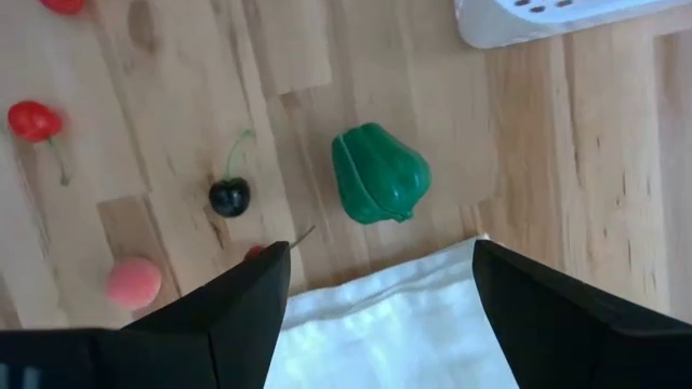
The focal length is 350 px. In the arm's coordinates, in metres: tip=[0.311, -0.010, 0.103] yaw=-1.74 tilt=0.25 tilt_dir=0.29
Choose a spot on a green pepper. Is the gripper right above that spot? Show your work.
Green pepper: pixel (378, 174)
Where the gripper would land: (389, 211)
Gap right in the image ~ -0.006 m
Gap up in the image ~ 0.019 m
Image right, in the arm's axes = (cos(yaw), sin(yaw)) = (cos(-1.74), sin(-1.74)) = (-0.168, -0.986)
Image up, in the arm's axes = (-sin(yaw), cos(yaw)) = (0.986, -0.168)
Move = gap right * image right + gap up * image up = -0.006 * (-0.168, -0.986) + 0.019 * (0.986, -0.168) = (0.020, 0.003) m
Target = tip + move = (0.311, -0.010) + (0.020, 0.003) = (0.331, -0.007) m
Length of the move = sqrt(0.020**2 + 0.003**2) = 0.02022 m
Lined up (within 0.02 m)? 0.02022 >= 0.02, so no
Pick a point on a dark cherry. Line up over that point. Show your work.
Dark cherry: pixel (229, 197)
Where the gripper would land: (389, 211)
Gap right in the image ~ -0.095 m
Gap up in the image ~ 0.004 m
Image right, in the arm's axes = (cos(yaw), sin(yaw)) = (cos(-1.74), sin(-1.74)) = (-0.168, -0.986)
Image up, in the arm's axes = (-sin(yaw), cos(yaw)) = (0.986, -0.168)
Move = gap right * image right + gap up * image up = -0.095 * (-0.168, -0.986) + 0.004 * (0.986, -0.168) = (0.020, 0.093) m
Target = tip + move = (0.311, -0.010) + (0.020, 0.093) = (0.331, 0.083) m
Length of the move = sqrt(0.020**2 + 0.093**2) = 0.095 m
Lined up already (within 0.02 m)? 0.095 >= 0.02, so no
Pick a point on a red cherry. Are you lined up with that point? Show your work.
Red cherry: pixel (32, 121)
Where the gripper would land: (389, 211)
Gap right in the image ~ -0.215 m
Gap up in the image ~ 0.049 m
Image right, in the arm's axes = (cos(yaw), sin(yaw)) = (cos(-1.74), sin(-1.74)) = (-0.168, -0.986)
Image up, in the arm's axes = (-sin(yaw), cos(yaw)) = (0.986, -0.168)
Move = gap right * image right + gap up * image up = -0.215 * (-0.168, -0.986) + 0.049 * (0.986, -0.168) = (0.084, 0.204) m
Target = tip + move = (0.311, -0.010) + (0.084, 0.204) = (0.395, 0.194) m
Length of the move = sqrt(0.084**2 + 0.204**2) = 0.221 m
Lined up (within 0.02 m)? 0.221 >= 0.02, so no
